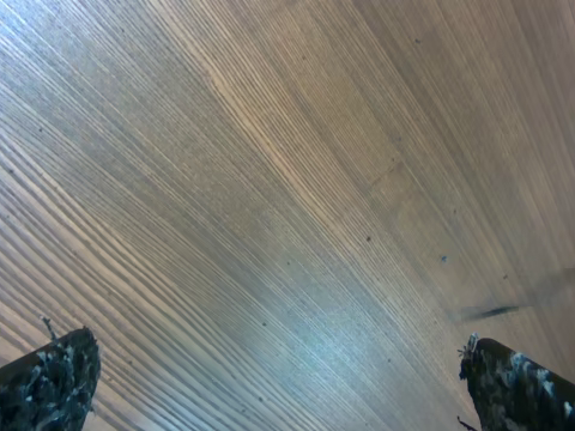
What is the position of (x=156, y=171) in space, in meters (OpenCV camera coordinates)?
(-0.095, -0.032, 0.282)

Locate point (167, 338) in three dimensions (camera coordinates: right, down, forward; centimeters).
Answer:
(-9.7, 9.9, 31.3)

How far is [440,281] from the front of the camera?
415mm

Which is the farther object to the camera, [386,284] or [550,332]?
[550,332]

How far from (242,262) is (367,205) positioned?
0.125 metres

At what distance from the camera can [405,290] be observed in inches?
15.71

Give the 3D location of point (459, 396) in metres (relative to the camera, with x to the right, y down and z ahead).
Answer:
(0.212, 0.224, 0.473)

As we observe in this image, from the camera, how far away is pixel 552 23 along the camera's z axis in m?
0.395

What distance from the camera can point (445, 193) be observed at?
0.390 meters

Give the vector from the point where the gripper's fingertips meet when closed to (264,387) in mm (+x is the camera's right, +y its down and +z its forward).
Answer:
(-21, 126, 265)

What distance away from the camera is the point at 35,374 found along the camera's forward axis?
72 mm

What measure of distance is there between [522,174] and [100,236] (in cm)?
42.7

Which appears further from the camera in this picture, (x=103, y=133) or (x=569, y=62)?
(x=569, y=62)

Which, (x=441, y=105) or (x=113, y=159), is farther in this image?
(x=441, y=105)

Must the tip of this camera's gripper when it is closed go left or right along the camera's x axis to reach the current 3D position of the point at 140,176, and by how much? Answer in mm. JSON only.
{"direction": "left", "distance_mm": 105}

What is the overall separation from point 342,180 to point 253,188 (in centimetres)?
8.1

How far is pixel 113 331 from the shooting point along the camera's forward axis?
29.6 centimetres

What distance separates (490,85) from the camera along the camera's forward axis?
38.2 cm

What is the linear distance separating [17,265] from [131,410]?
147mm

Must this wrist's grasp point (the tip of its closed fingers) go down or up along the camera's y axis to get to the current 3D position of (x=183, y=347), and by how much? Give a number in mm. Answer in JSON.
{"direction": "down", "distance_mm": 75}

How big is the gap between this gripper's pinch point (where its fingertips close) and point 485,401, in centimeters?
4.7

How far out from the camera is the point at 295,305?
1.157ft

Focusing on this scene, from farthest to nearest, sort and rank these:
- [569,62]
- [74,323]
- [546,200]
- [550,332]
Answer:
1. [550,332]
2. [546,200]
3. [569,62]
4. [74,323]

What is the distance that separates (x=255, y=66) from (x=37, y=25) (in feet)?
0.461

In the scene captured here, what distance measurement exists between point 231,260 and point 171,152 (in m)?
0.098

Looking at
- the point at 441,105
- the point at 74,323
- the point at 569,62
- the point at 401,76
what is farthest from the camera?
the point at 569,62

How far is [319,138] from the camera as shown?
0.324 meters
